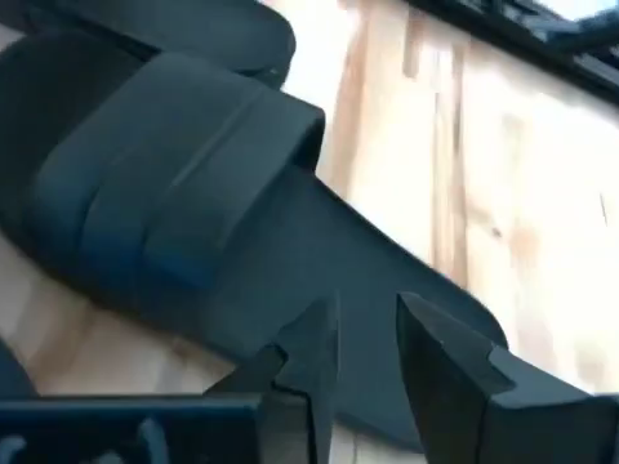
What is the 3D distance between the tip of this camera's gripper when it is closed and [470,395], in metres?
0.05

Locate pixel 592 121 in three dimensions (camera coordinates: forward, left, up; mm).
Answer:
(359, -253, 99)

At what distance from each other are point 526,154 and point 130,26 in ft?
0.89

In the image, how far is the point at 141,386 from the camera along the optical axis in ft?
0.52

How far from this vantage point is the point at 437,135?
0.28 metres

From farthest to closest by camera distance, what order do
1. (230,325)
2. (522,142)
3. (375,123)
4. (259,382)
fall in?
(522,142)
(375,123)
(230,325)
(259,382)

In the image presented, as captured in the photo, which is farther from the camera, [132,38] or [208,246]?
[132,38]

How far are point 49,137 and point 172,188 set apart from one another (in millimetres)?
73

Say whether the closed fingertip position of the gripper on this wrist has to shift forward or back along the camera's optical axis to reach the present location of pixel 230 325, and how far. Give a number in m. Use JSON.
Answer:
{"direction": "forward", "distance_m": 0.057}

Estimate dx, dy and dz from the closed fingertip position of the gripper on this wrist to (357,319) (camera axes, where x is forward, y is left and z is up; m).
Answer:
(0.077, -0.006, -0.019)

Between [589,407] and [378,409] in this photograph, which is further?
[378,409]

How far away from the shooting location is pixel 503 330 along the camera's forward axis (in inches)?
8.82

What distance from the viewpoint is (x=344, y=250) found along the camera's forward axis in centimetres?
19.9

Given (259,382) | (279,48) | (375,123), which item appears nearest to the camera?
(259,382)

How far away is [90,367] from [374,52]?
0.869 feet

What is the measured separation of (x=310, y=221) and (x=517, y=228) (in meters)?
0.15

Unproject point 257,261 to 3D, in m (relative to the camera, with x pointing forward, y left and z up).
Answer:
(0.181, 0.022, -0.012)

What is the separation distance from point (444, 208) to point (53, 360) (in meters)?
0.21

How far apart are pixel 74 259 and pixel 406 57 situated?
0.875 ft

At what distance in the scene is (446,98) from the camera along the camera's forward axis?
304 mm

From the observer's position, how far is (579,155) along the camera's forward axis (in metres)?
0.33

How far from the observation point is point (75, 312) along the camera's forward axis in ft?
0.54

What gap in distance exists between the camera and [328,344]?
0.247 ft

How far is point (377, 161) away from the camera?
0.25 meters

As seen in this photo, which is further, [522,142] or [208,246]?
[522,142]

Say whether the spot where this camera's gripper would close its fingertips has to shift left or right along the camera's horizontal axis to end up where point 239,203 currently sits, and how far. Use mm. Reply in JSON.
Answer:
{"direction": "left", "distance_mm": 38}

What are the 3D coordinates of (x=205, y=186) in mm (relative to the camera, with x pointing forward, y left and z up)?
(140, 34, 15)
